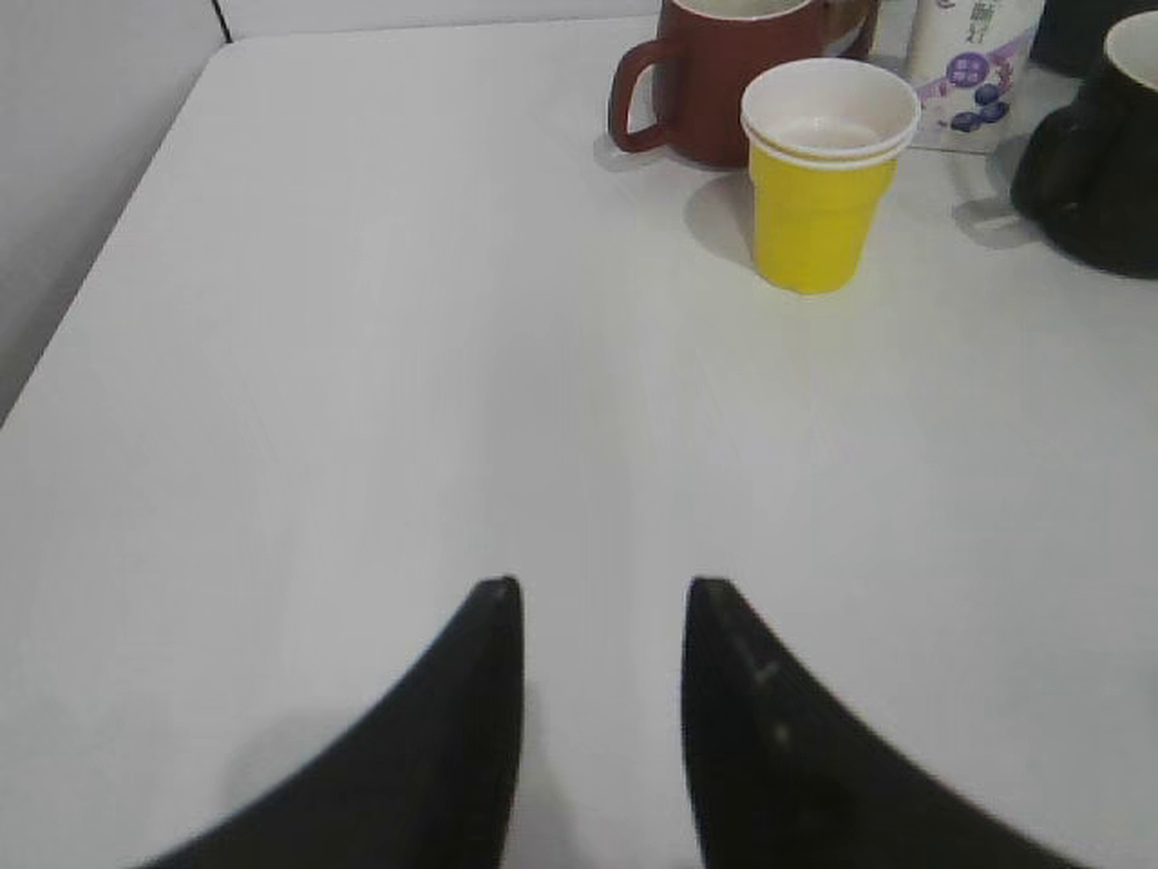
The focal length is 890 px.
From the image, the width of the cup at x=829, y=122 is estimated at 0.059 m.
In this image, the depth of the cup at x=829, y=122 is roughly 0.404 m.
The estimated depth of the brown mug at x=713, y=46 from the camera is 0.434 m.
